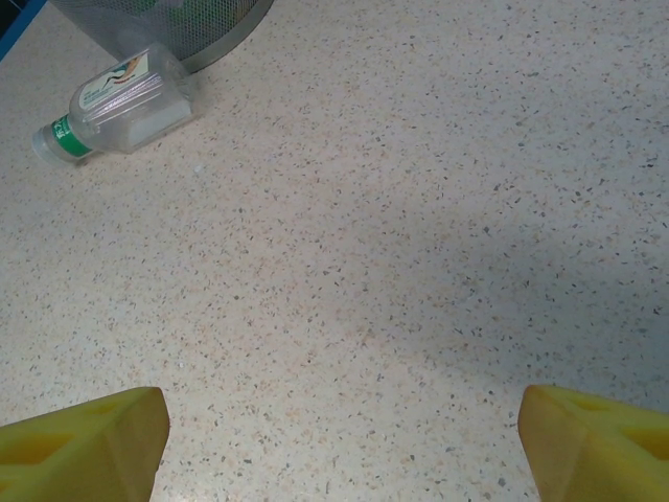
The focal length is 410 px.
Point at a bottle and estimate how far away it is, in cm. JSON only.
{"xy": [142, 98], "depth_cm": 35.7}
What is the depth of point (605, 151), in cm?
25.7
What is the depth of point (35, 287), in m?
0.378
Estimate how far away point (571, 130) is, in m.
0.270
